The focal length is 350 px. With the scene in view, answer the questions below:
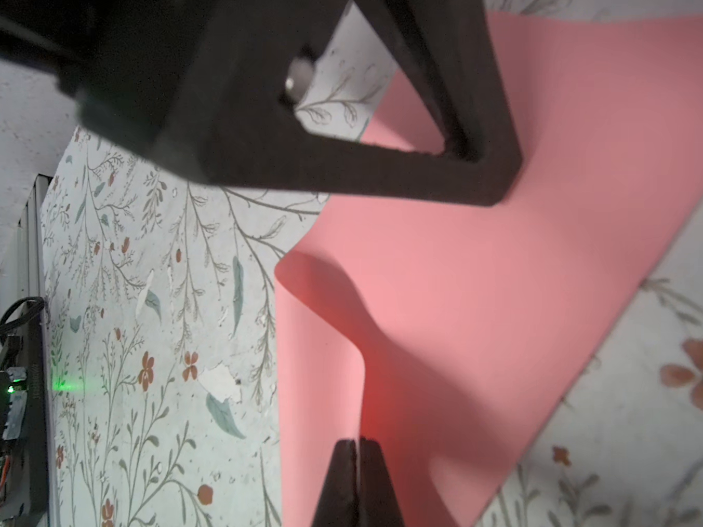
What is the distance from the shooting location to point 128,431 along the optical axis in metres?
0.200

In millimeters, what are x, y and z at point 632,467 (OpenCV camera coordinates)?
(58, 40, 71)

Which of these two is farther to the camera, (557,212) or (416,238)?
(416,238)

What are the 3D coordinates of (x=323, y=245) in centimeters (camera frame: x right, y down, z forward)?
(-1.0, -0.6, 13.4)

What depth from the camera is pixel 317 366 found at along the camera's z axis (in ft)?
0.411

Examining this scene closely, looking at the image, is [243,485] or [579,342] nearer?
[579,342]

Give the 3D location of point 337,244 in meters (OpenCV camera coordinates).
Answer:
(-0.005, -0.007, 0.130)

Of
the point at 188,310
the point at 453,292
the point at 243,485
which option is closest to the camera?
the point at 453,292

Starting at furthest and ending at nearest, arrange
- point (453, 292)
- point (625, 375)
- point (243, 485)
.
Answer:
point (243, 485) → point (453, 292) → point (625, 375)

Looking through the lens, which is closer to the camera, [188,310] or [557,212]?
[557,212]

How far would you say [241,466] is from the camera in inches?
5.54

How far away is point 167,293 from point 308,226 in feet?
0.367

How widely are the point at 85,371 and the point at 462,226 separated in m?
0.282

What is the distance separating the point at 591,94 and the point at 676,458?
0.261 feet

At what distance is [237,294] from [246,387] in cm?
4.0

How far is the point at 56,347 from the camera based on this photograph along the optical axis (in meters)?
0.302

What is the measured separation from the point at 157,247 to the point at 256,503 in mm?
156

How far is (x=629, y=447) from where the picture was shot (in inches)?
2.83

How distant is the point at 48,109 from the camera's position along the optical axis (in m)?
0.444

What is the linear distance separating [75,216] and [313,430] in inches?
13.59

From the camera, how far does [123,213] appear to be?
26.8 cm

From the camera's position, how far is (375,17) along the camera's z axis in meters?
0.081

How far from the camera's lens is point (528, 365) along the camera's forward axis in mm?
86
